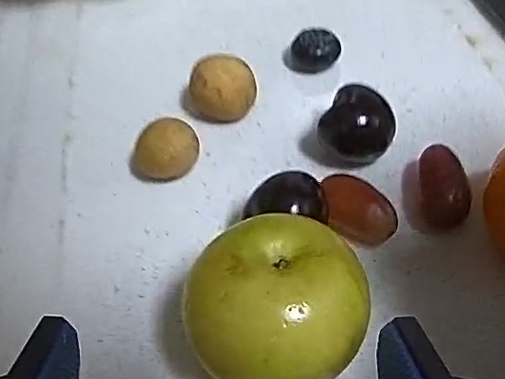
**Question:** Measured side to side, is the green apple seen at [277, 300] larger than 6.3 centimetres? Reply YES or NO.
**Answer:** NO

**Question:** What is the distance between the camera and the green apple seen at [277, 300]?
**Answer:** 0.125 metres

